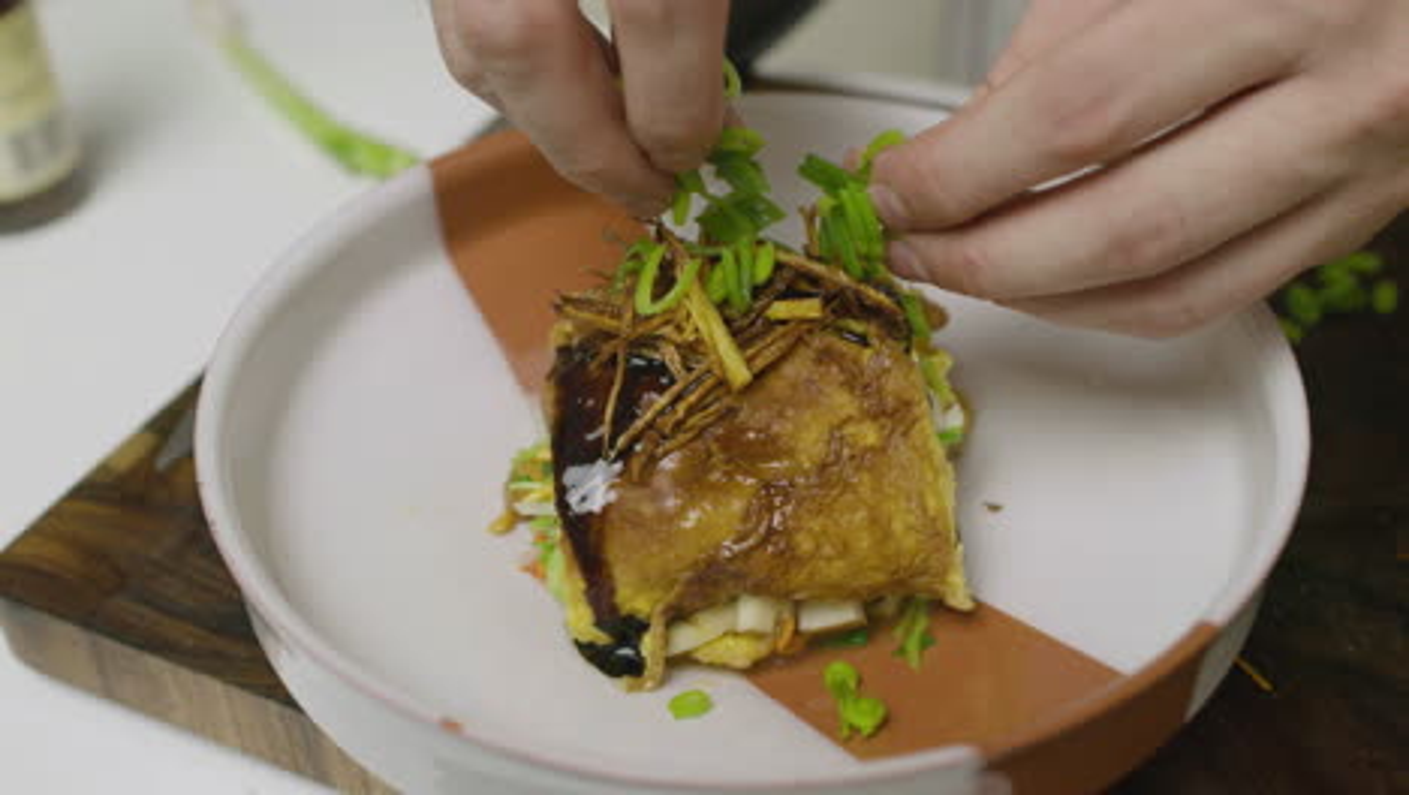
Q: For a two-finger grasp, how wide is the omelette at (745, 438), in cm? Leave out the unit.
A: 8.6
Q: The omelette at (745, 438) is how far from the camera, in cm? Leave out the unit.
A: 46.2
